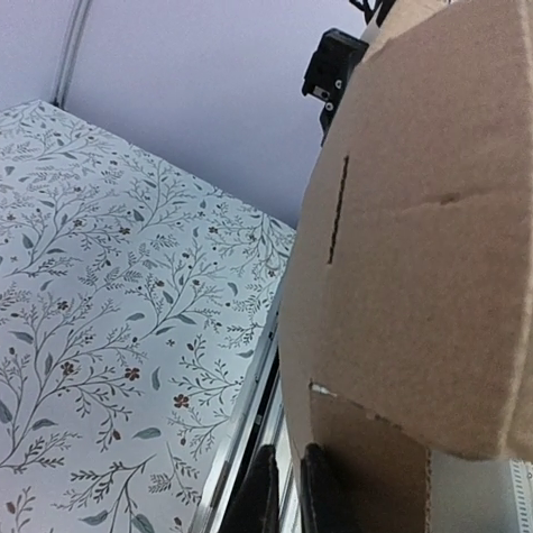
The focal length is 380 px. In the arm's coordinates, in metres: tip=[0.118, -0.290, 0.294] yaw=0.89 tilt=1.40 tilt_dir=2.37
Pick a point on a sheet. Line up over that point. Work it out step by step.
Sheet: at (104, 283)
Where the gripper would land: (290, 461)
Gap right in the image ≈ -0.128 m
Gap up in the image ≈ 0.316 m
Image right, in the arm's axes = (cos(yaw), sin(yaw)) = (cos(0.89), sin(0.89)) = (0.629, 0.777)
Image up, in the arm's axes = (-sin(yaw), cos(yaw)) = (-0.777, 0.629)
Move = gap right × image right + gap up × image up = -0.128 × (0.629, 0.777) + 0.316 × (-0.777, 0.629) = (-0.326, 0.099) m
Target = tip + move = (0.118, -0.290) + (-0.326, 0.099) = (-0.208, -0.191) m
Length of the move = √((-0.326)² + 0.099²) = 0.341 m
Lined up already (within 0.02 m)? 0.341 ≥ 0.02, so no
